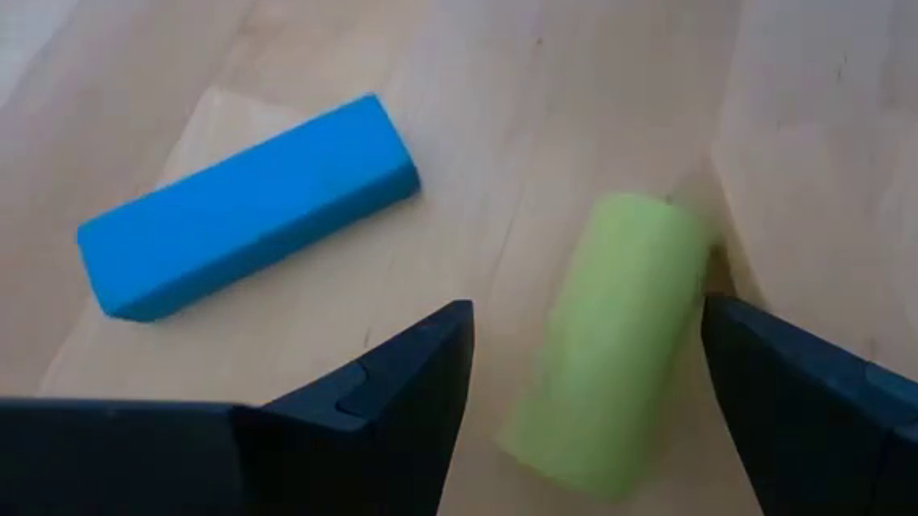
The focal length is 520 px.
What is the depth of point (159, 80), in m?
0.14
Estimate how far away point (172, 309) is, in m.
0.12
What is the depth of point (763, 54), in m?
0.15
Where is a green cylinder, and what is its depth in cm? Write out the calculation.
Location: (576, 434)
Endpoints: (559, 481), (672, 206)
Size in pixels = √((672 - 559)² + (481 - 206)²) = 297 px
Real size ≈ 6.0 cm
Depth = focal length · real size / size in pixels = 520 · 6.0 / 297 = 10.5 cm
